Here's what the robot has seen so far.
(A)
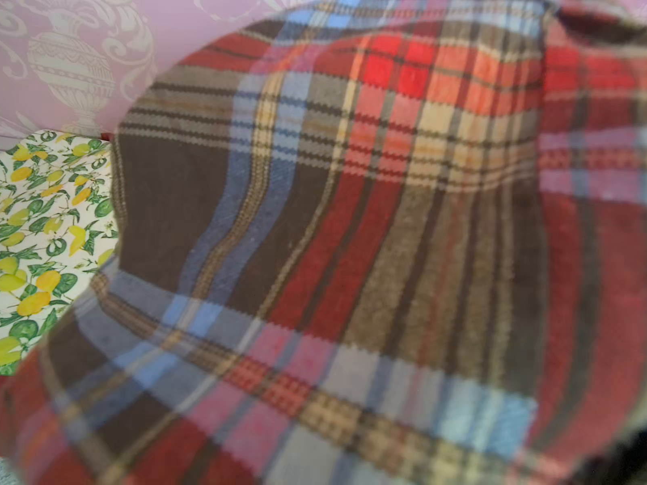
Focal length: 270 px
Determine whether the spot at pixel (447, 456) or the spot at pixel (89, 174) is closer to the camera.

The spot at pixel (447, 456).

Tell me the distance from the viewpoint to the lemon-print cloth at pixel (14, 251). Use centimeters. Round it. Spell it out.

Twenty-seven centimetres.

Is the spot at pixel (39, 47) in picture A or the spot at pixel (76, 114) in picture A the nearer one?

The spot at pixel (39, 47) in picture A.

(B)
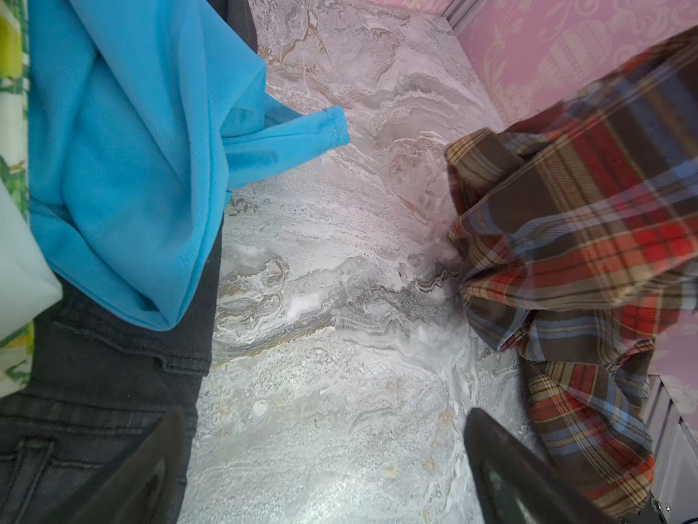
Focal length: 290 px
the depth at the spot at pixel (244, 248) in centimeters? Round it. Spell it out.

Twenty-four centimetres.

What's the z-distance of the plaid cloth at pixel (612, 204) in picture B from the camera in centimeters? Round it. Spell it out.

Twenty-one centimetres.

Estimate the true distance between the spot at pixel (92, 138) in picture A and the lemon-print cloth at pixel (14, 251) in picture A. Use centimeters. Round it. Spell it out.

Nineteen centimetres.

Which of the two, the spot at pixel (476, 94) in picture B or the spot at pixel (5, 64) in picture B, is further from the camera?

The spot at pixel (476, 94) in picture B.

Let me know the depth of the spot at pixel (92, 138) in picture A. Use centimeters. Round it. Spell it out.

Thirty-nine centimetres.

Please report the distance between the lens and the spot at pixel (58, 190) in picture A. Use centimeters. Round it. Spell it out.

Thirty-two centimetres.

